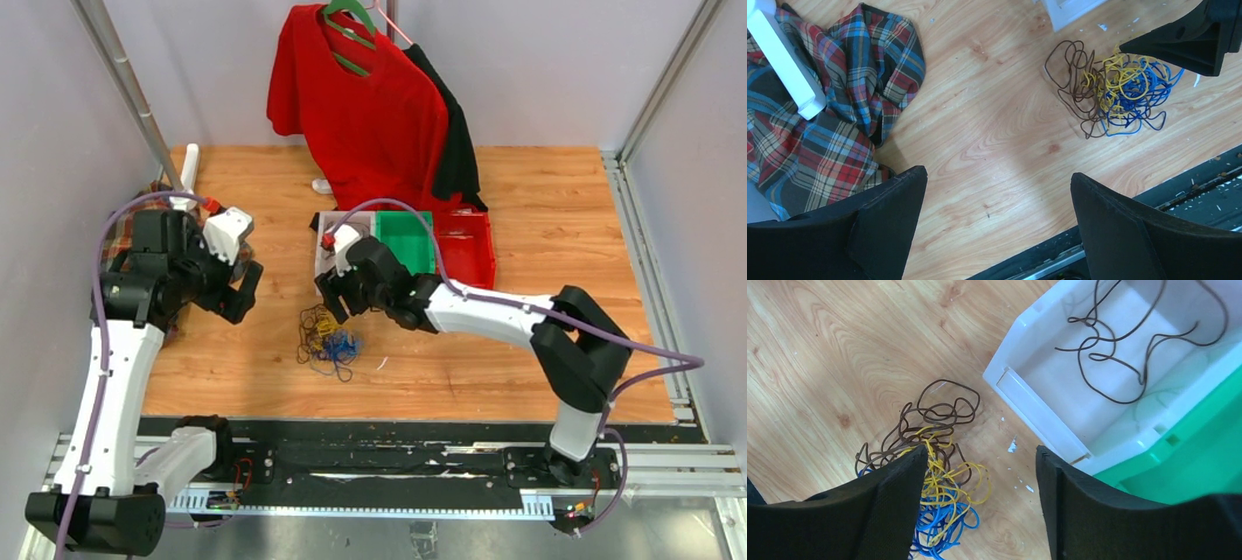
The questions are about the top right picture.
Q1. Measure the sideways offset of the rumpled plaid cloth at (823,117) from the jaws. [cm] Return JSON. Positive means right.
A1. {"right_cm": -21.8}

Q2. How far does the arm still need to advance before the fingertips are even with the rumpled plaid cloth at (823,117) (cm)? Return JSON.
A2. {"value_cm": 13.6}

